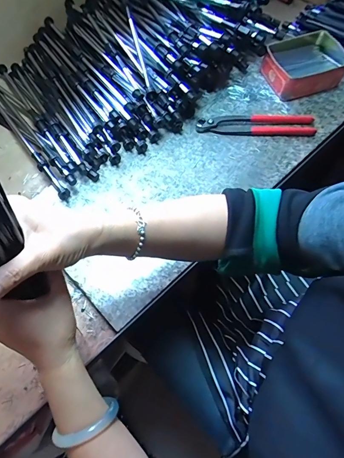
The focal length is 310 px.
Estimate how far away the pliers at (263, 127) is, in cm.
54.7
